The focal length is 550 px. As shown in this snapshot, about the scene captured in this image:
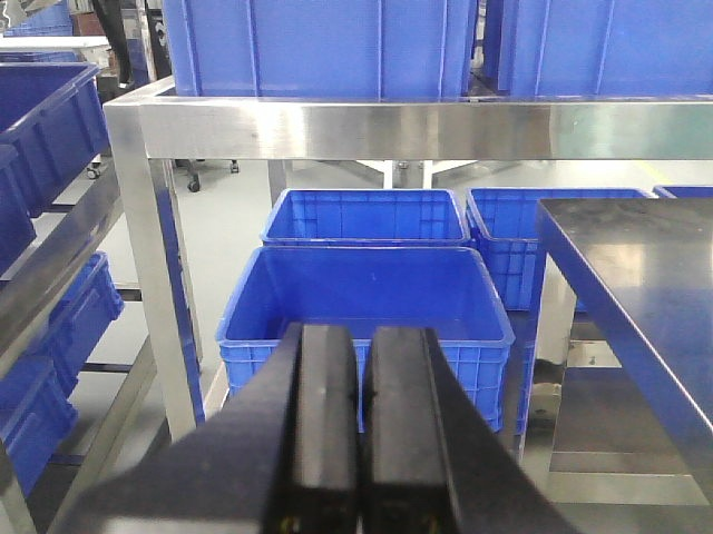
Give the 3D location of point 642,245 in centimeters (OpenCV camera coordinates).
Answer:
(26.4, 0.0, 48.9)

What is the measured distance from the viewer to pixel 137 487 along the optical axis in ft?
0.202

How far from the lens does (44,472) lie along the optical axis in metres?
1.033

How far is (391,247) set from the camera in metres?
1.014

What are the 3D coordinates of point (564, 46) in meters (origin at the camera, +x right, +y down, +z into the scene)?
(0.231, -0.207, 0.577)

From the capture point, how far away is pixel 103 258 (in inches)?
48.82

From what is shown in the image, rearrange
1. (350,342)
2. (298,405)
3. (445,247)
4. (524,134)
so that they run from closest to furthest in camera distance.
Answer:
(298,405), (350,342), (524,134), (445,247)

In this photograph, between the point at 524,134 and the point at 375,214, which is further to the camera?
the point at 375,214

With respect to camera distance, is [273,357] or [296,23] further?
[296,23]

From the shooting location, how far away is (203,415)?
0.752 m

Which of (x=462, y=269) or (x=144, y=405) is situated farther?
(x=144, y=405)

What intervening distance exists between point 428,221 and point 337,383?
1251 mm

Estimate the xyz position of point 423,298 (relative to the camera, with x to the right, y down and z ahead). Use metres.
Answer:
(0.157, 0.103, 1.052)

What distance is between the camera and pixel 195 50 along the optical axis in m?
0.591

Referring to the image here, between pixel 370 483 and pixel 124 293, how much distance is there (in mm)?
1417

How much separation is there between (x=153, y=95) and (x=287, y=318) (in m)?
0.563

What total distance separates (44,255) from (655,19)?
84.8cm

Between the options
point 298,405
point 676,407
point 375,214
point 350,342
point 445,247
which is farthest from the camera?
point 375,214

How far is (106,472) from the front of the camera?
1.075 m

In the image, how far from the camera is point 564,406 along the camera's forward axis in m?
0.860

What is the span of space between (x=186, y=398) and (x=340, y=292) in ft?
1.344

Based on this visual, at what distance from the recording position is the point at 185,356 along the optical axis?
2.235 feet
